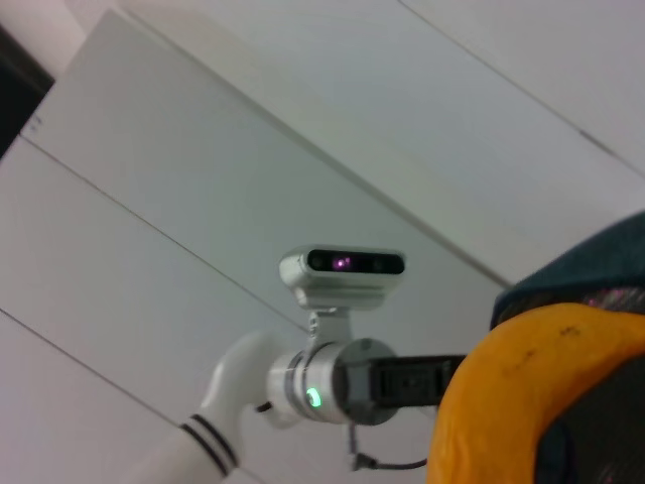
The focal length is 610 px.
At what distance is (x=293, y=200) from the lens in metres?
1.303

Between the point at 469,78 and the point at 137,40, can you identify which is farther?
the point at 137,40

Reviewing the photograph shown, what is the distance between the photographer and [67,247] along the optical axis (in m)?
1.296

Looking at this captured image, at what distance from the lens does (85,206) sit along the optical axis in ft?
4.252

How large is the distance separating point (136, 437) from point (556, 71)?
112.1 cm

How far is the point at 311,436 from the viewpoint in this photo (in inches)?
52.39

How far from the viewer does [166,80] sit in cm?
129.6

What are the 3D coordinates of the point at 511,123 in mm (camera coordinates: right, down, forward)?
(200, -133, 675)

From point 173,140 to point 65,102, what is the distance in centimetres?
23.9

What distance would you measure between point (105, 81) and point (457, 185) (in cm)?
79.4

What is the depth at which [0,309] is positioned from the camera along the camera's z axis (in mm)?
1266

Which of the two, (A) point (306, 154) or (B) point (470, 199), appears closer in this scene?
(B) point (470, 199)

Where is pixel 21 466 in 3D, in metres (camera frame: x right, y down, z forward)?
(-0.651, 0.470, 1.302)

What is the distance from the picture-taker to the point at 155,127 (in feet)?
4.251

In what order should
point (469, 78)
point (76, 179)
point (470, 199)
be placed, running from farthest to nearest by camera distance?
point (76, 179), point (470, 199), point (469, 78)

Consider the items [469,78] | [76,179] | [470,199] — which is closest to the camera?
[469,78]

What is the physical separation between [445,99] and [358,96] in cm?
18.1

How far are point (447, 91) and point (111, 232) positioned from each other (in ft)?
2.814

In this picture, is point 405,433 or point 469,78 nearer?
point 469,78

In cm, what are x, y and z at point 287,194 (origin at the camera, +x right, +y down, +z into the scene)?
(-8.9, -10.8, 130.3)

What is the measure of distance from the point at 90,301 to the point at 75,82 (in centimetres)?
46.3

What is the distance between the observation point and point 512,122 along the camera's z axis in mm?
672

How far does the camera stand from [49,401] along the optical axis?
4.263 feet
